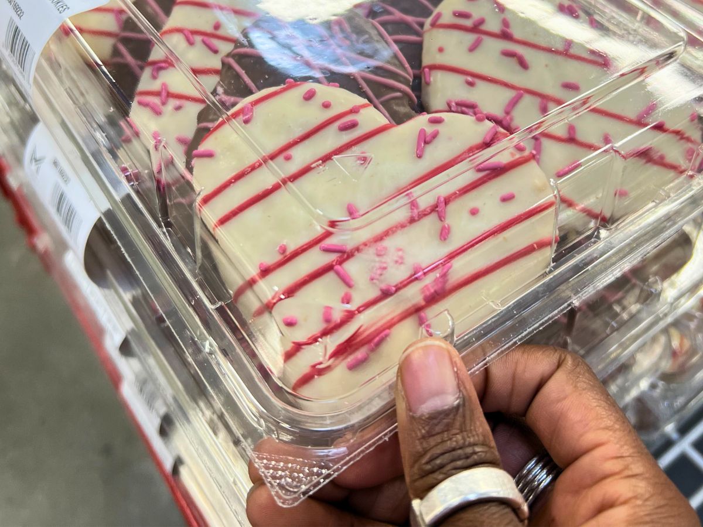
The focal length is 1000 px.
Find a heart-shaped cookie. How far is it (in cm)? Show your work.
Pixel: (351, 253)
Endpoints: (201, 217), (550, 242)
Apparent size = sqrt((550 - 201)^2 + (242 - 217)^2) = 350 px
True size: about 8.2 cm
Depth = focal length * true size / apparent size = 1000 * 8.2 / 350 = 23.4 cm
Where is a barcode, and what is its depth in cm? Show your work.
Pixel: (66, 211)
Endpoints: (54, 184), (77, 236)
Apparent size = sqrt((77 - 54)^2 + (236 - 184)^2) = 57 px
True size: about 1.5 cm
Depth = focal length * true size / apparent size = 1000 * 1.5 / 57 = 26.3 cm
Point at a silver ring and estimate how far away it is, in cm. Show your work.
Pixel: (536, 476)
Endpoints: (523, 496), (550, 457)
Apparent size = sqrt((550 - 523)^2 + (496 - 457)^2) = 47 px
True size: about 1.2 cm
Depth = focal length * true size / apparent size = 1000 * 1.2 / 47 = 25.5 cm
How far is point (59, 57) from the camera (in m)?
0.274
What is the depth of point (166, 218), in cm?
25.3
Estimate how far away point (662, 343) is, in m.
0.303
